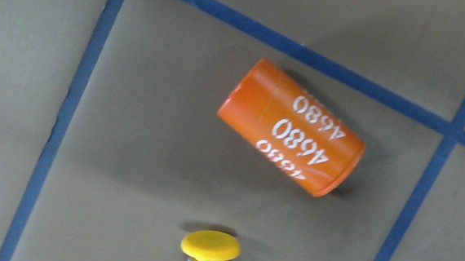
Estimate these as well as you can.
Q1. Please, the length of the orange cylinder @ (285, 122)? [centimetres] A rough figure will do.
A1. 8 centimetres

